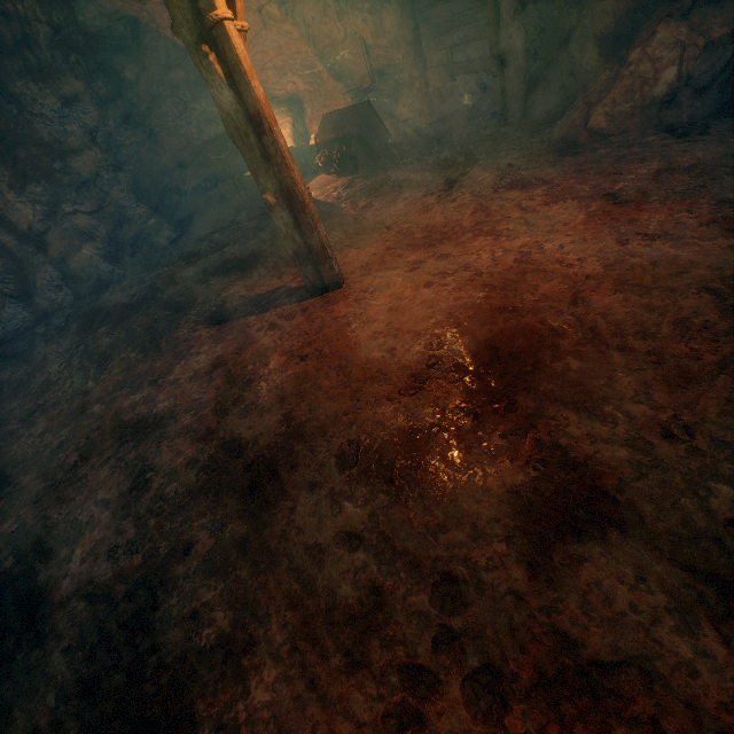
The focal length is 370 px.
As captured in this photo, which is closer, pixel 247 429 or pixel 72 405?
pixel 247 429

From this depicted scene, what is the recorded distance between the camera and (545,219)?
4.61 meters

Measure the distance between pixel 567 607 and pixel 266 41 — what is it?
14.3 meters

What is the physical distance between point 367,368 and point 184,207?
10.6 metres

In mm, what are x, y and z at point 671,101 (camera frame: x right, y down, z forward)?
(4275, -3727, 5152)

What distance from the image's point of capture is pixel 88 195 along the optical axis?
9617 mm

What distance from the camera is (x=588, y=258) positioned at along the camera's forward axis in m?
3.79

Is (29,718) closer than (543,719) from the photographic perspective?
No

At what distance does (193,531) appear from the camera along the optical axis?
3.01 m

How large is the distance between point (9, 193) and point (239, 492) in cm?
1016

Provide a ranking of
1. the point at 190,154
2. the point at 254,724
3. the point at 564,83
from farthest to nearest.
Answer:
1. the point at 190,154
2. the point at 564,83
3. the point at 254,724

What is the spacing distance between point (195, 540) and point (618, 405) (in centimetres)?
333

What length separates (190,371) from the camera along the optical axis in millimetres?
4770

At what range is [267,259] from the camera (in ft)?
22.7

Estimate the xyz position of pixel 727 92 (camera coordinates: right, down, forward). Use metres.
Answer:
(5.24, -3.99, 5.33)

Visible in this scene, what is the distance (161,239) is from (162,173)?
7.77 ft

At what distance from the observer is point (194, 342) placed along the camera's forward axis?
5.28 meters

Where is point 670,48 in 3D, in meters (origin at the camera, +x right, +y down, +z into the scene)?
(4.04, -4.24, 4.89)

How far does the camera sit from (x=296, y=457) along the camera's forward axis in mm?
3176

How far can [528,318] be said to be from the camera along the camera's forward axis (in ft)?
11.3

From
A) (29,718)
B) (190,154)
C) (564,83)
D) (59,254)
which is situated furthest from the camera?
(190,154)

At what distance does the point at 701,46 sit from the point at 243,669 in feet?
27.0

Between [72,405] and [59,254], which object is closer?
[72,405]
